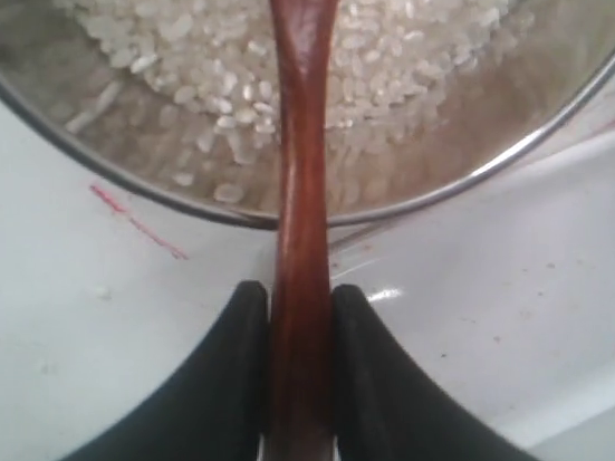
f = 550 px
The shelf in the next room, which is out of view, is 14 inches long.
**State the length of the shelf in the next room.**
14 inches

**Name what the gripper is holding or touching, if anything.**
A reddish-brown wooden handle

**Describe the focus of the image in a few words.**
Somewhat soft and blurry

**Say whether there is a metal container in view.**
Yes, there is a shiny metal container in view.

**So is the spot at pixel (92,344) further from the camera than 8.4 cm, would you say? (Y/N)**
Y

